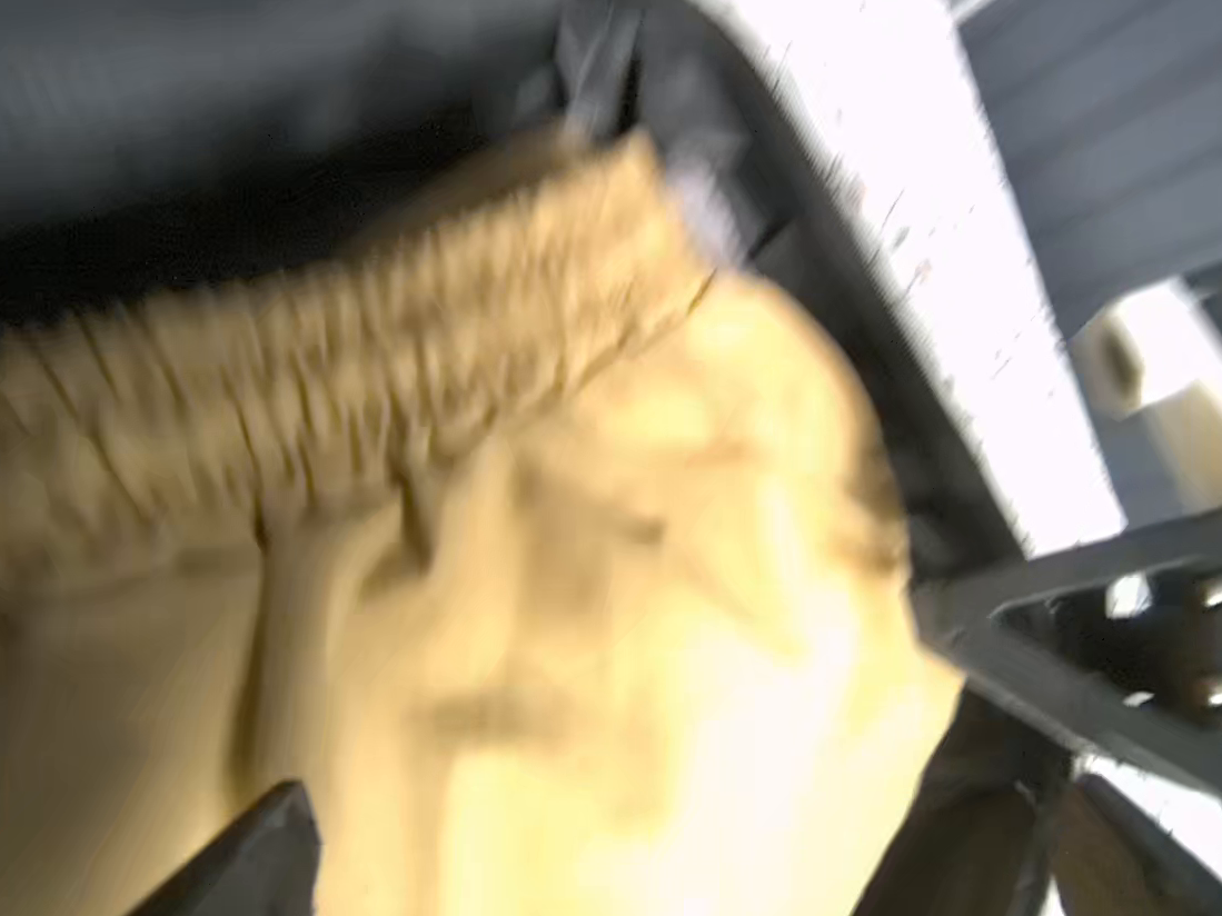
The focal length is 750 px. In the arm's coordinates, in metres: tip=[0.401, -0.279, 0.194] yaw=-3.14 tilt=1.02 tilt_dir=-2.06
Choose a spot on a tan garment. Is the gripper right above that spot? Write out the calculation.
Tan garment: at (443, 527)
Where the gripper would land: (465, 791)
Gap right in the picture ≈ -0.010 m
Gap up in the picture ≈ 0.045 m
Picture right, in the arm's axes = (cos(yaw), sin(yaw)) = (cos(-3.14), sin(-3.14)) = (-1.000, -0.002)
Picture up, in the arm's axes = (-sin(yaw), cos(yaw)) = (0.002, -1.000)
Move = gap right × picture right + gap up × picture up = -0.010 × (-1.000, -0.002) + 0.045 × (0.002, -1.000) = (0.010, -0.045) m
Target = tip + move = (0.401, -0.279) + (0.010, -0.045) = (0.411, -0.324) m
Length of the move = √(0.010² + (-0.045)²) = 0.046 m
Lined up (within 0.02 m)? 0.046 ≥ 0.02, so no
